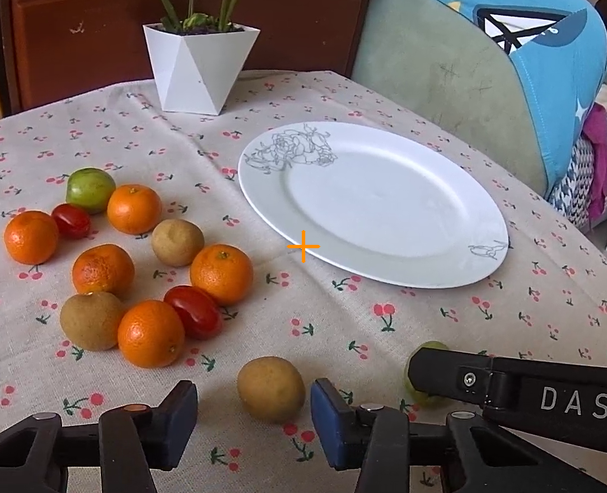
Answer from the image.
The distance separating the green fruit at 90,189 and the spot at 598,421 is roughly 26.1 cm.
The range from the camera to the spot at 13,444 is 6.8 cm.
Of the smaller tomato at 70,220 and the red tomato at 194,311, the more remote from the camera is the smaller tomato.
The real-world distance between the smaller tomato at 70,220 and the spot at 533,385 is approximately 23.8 cm.
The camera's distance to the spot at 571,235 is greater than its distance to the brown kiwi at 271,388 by 19.2 cm.
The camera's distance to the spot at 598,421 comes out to 7.7 cm.
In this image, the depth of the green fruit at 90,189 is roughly 22.7 cm.
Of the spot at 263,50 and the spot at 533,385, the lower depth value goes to the spot at 533,385.
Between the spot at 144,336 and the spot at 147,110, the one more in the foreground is the spot at 144,336.
